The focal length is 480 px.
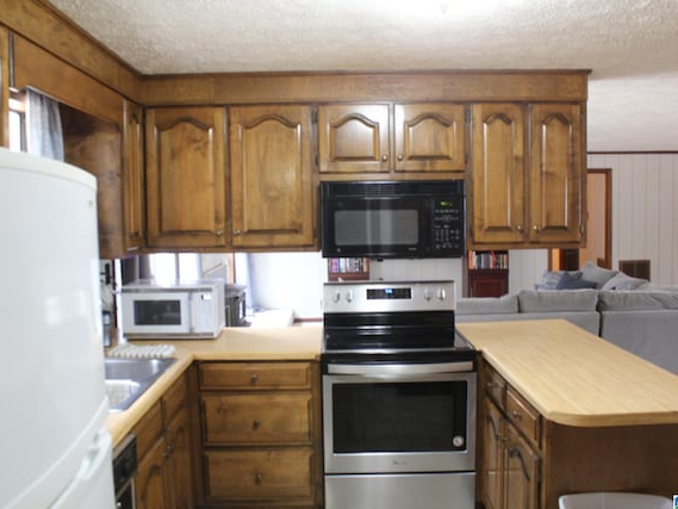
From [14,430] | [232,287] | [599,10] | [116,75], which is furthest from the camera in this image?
[232,287]

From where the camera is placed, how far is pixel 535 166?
249 cm

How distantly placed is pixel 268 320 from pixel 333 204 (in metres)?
3.63

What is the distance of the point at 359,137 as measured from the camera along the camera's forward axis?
2.47 meters

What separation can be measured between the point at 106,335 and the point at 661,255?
6866mm

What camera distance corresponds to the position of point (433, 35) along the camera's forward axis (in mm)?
1953

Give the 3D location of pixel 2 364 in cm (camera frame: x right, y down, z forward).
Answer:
(-46, 15, 64)

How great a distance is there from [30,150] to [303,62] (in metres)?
1.23

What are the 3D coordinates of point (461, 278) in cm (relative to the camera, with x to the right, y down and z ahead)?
(164, 32, 641)

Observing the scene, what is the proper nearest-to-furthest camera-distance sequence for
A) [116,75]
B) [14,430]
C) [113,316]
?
[14,430] < [116,75] < [113,316]

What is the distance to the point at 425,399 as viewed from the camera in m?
2.23

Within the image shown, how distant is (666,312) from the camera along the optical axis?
354 cm

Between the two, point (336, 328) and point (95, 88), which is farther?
point (336, 328)

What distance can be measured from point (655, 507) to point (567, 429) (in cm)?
30

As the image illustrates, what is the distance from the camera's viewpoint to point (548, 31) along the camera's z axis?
6.38 ft

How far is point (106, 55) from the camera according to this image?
81.0 inches

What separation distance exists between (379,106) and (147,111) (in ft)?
3.96

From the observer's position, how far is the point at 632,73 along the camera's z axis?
252cm

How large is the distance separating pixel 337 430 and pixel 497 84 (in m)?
1.90

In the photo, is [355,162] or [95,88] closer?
[95,88]

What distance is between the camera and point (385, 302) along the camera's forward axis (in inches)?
96.8

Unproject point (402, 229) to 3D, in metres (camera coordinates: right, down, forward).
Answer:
(0.32, -0.13, 2.42)

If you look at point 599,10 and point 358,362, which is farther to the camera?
point 358,362
